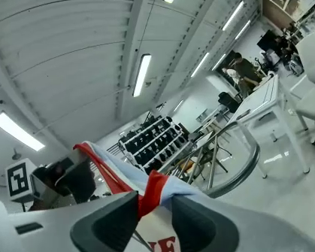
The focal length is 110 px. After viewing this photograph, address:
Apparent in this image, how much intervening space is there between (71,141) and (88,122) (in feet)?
2.687

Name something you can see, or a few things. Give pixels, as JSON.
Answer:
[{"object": "cloth", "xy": [160, 246]}]

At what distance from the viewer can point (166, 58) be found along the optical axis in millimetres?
3226

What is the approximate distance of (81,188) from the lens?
0.191m

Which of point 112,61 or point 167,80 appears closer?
point 112,61

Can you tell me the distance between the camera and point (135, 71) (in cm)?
275.5

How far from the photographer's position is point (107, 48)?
5.538ft

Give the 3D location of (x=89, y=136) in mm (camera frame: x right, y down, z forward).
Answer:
(-2208, 317, 3337)

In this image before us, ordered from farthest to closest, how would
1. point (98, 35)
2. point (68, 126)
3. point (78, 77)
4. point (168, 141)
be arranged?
point (168, 141), point (68, 126), point (78, 77), point (98, 35)

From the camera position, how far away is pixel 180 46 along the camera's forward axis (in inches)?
122.92

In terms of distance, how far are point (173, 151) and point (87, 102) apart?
2.838 m

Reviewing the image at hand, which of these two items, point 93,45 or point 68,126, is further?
point 68,126

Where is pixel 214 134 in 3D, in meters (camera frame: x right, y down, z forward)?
(1.124, 0.150, 2.089)

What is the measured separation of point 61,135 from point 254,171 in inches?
157.46

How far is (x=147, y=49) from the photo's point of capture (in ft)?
7.943

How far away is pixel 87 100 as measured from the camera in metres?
2.290

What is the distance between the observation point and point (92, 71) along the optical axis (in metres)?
1.856

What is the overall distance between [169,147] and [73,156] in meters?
3.522
